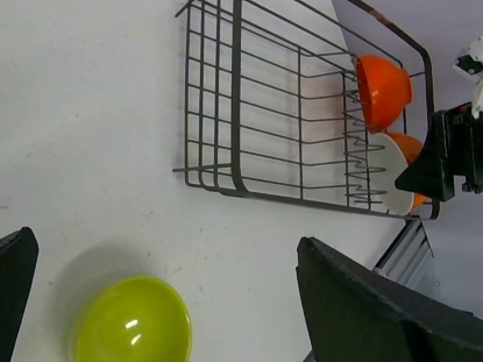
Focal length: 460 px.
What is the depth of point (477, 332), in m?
0.073
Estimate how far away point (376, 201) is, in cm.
67.5
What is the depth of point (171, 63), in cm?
49.4
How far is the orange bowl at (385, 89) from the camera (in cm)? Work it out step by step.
Real size: about 9.1 cm
Edge pixels: (380, 57), (390, 125)
Apparent size = sqrt((390 - 380)^2 + (125 - 57)^2) = 69 px
Distance = focal length * real size / apparent size = 460 * 9.1 / 69 = 60.7 cm
